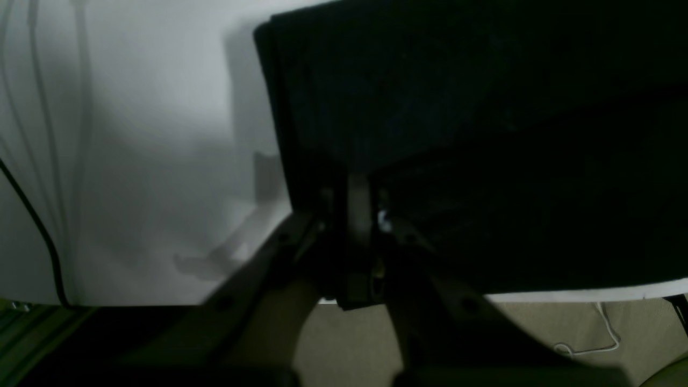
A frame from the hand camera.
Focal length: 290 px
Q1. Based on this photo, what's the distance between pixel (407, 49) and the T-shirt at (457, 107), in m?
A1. Roughly 0.040 meters.

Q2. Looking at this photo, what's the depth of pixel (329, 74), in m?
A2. Its depth is about 0.154 meters.

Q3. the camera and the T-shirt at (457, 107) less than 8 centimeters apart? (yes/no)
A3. No

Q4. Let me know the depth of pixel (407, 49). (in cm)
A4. 14.7 centimeters, roughly.

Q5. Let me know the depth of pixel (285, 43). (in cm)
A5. Approximately 15.0 centimeters.

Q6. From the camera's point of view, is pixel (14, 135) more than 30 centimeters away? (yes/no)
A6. No

